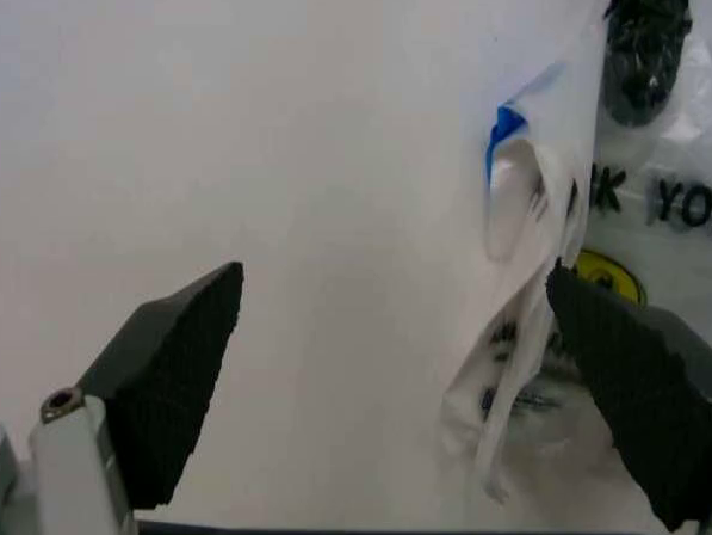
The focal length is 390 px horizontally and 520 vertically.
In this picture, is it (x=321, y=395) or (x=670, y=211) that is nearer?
(x=670, y=211)

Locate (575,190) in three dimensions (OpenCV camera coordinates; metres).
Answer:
(0.180, -0.047, 0.315)

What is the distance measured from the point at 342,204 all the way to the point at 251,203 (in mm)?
105

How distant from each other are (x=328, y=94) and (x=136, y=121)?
0.214 meters

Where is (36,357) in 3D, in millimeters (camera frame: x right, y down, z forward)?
(-416, 88, 504)

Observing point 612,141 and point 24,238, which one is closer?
point 612,141

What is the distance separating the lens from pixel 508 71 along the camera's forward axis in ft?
1.306

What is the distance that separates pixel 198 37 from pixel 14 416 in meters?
0.460

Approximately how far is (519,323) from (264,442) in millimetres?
344

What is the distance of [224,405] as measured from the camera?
0.508 meters

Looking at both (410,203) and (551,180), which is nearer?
(551,180)

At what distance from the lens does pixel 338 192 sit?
43.8 cm

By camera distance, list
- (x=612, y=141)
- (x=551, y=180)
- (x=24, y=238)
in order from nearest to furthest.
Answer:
(x=551, y=180) → (x=612, y=141) → (x=24, y=238)

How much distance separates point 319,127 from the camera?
0.422m

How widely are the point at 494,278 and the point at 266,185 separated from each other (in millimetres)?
275

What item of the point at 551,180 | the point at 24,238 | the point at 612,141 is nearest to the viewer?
the point at 551,180

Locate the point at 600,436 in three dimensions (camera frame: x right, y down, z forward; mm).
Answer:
(283, 146, 440)

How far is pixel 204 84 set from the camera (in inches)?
16.42

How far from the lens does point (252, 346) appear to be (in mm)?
487

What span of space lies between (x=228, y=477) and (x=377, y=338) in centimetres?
26.1

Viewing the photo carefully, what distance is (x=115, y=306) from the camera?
483 millimetres

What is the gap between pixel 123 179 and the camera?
1.460 ft

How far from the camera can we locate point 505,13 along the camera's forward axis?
388 millimetres
